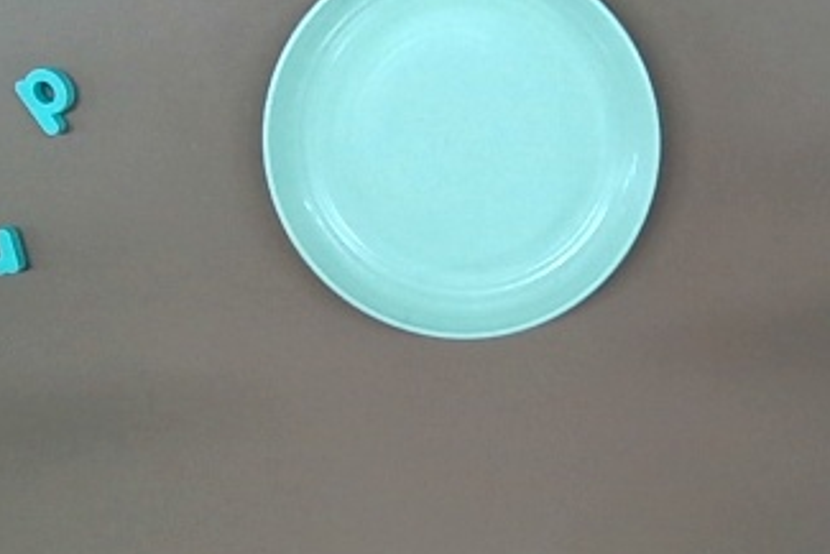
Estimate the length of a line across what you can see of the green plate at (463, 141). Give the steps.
Physical size ~ 19.9 cm
Edge pixels: (264, 141), (660, 141)
Apparent size = 660 - 264 = 396 px
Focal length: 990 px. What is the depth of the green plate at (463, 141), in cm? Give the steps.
Distance = focal length * physical size / apparent size = 990 * 19.9 / 396 = 49.8 cm
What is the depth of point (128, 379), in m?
0.562
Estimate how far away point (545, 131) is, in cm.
51.1
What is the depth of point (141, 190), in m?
0.529
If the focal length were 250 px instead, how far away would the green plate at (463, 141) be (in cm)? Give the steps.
Distance = focal length * physical size / apparent size = 250 * 19.9 / 396 = 12.6 cm
